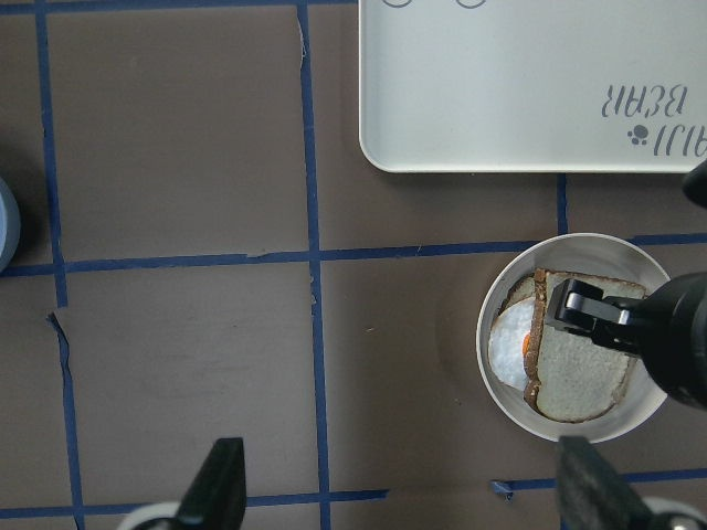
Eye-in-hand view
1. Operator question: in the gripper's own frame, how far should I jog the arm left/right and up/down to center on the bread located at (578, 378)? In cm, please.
Go 19.2 cm right and 7.8 cm down.
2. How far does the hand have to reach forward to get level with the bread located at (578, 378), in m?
0.305 m along the approach axis.
